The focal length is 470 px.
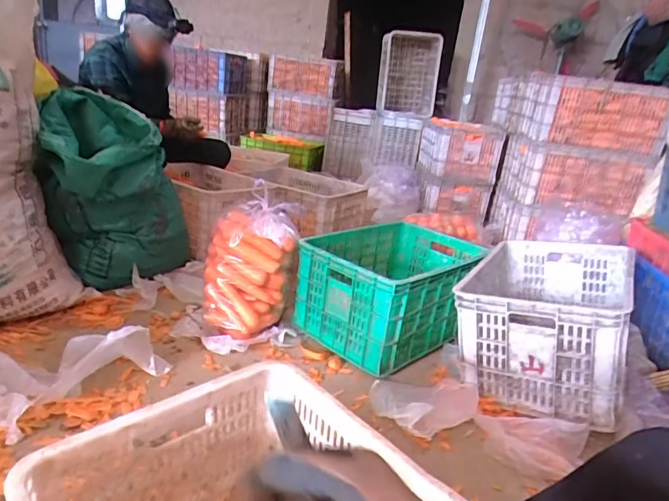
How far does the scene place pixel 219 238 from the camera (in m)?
1.240

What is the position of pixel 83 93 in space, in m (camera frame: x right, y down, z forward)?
(-0.763, -0.478, 1.436)

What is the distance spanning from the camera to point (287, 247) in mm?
1255

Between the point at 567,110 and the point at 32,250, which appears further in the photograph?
the point at 567,110

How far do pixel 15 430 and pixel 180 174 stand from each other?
4.479ft

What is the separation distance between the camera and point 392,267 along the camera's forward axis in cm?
156.7

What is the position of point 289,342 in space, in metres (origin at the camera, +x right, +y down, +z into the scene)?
(-0.119, 0.243, 1.243)

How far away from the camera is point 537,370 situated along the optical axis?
1.005m

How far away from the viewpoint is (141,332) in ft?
3.371

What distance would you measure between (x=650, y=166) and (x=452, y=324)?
3.813 feet

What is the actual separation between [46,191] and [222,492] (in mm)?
985

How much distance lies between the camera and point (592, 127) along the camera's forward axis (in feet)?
5.989

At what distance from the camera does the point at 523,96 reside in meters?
2.128

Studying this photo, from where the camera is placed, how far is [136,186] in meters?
1.341

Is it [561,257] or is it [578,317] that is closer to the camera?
[578,317]

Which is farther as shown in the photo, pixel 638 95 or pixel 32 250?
pixel 638 95

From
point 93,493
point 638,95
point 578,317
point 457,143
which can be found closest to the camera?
point 93,493

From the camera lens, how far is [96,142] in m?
1.548

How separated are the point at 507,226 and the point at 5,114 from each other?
6.044 feet

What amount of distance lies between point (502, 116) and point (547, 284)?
50.95 inches

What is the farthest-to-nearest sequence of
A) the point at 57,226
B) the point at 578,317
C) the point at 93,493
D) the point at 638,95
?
the point at 638,95, the point at 57,226, the point at 578,317, the point at 93,493

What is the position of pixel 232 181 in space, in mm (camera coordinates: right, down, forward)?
(-444, -300, 2054)

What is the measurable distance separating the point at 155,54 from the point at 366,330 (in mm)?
1400
